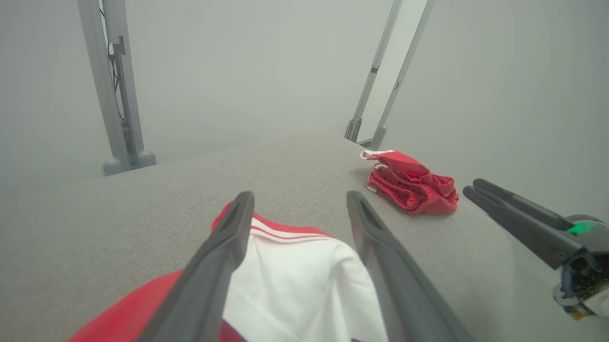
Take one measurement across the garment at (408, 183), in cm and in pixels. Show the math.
Physical size ≈ 14.8 cm
Endpoints: (373, 166), (456, 208)
Size in pixels = sqrt((456 - 373)^2 + (208 - 166)^2) = 93 px
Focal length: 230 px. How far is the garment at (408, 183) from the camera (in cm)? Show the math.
Depth = focal length * physical size / size in pixels = 230 * 14.8 / 93 = 36.6 cm
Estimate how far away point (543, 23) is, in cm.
69.7
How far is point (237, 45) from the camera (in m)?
0.609
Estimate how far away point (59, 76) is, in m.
0.400
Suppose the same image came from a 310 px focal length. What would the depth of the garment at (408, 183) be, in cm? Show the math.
Depth = focal length * physical size / size in pixels = 310 * 14.8 / 93 = 49.3 cm
